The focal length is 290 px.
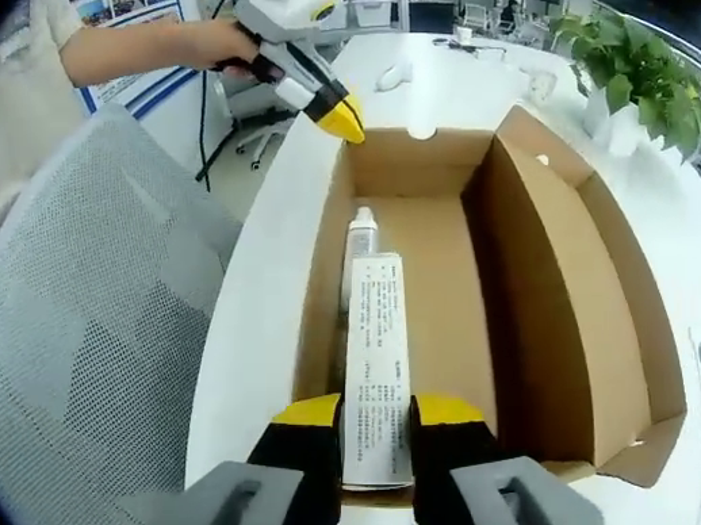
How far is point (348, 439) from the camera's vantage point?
3.80 inches

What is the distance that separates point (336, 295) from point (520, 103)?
60.1 centimetres

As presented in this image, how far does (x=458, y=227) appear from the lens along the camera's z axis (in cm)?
28.1

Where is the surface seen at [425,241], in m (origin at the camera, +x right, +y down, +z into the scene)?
(0.074, -0.021, 0.275)

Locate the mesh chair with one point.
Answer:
(77, 357)

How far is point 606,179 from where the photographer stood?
314mm

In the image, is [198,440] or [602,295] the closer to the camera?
[602,295]

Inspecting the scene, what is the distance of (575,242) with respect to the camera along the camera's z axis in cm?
17.7

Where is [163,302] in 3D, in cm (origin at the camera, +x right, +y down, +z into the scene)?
(-19.4, 3.9, 24.6)

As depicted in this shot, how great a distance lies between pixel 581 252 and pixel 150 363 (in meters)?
0.399

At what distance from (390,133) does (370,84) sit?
1.424ft

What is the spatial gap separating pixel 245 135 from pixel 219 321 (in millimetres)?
2174

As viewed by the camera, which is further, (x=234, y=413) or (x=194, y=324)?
(x=194, y=324)

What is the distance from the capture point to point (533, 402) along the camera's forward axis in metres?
0.147

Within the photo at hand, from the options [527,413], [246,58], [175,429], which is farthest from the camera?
[175,429]

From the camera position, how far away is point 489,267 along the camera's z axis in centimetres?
24.7

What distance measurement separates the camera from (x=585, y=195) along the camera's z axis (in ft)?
0.840

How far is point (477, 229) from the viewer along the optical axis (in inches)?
10.86
